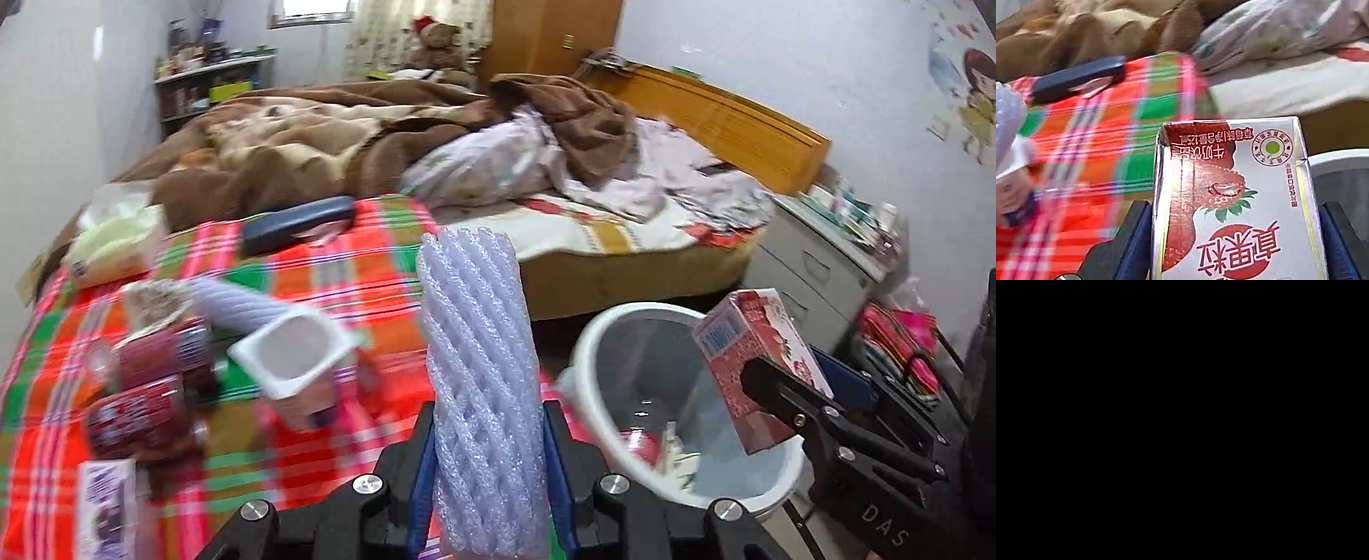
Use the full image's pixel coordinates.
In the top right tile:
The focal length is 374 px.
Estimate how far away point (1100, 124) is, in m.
0.419
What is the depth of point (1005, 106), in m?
0.170
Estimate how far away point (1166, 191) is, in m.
0.115
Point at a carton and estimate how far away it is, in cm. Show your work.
Pixel: (1238, 232)
Opposite edges: (1151, 224), (1318, 215)
Span in the image = sqrt((1318 - 1151)^2 + (224 - 215)^2) = 167 px
Real span: about 4.9 cm
Depth = focal length * real span / span in the image = 374 * 4.9 / 167 = 11.0 cm
